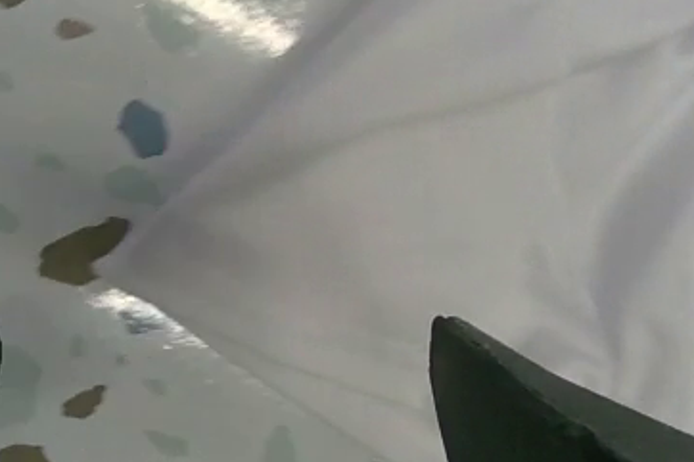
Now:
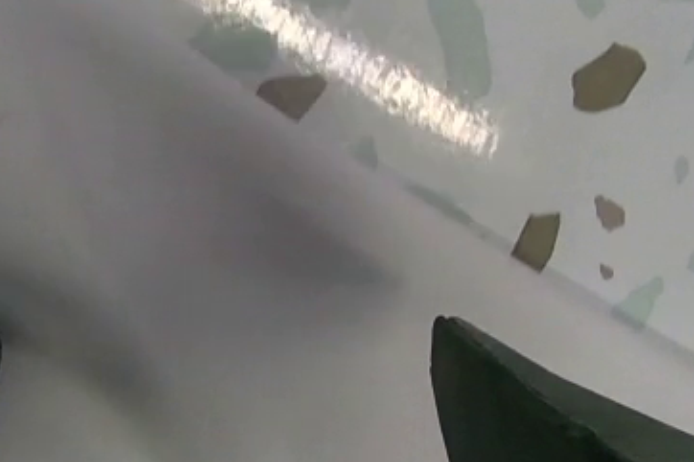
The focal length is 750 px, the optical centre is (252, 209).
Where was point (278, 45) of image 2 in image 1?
out of view
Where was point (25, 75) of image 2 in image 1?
out of view
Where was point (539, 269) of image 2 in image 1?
out of view
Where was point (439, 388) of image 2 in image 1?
on the gripper
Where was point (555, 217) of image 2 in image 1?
out of view
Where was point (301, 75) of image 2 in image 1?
out of view
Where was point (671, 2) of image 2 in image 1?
out of view
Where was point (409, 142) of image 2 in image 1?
out of view
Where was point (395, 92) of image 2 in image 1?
out of view
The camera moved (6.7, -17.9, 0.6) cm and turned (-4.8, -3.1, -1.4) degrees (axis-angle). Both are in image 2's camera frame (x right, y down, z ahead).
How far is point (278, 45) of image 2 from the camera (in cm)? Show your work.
Same point in image 1: out of view, so can't triangulate
Depth ≈ 15.2 cm
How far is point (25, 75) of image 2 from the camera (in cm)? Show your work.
Same point in image 1: out of view, so can't triangulate
Depth ≈ 14.4 cm
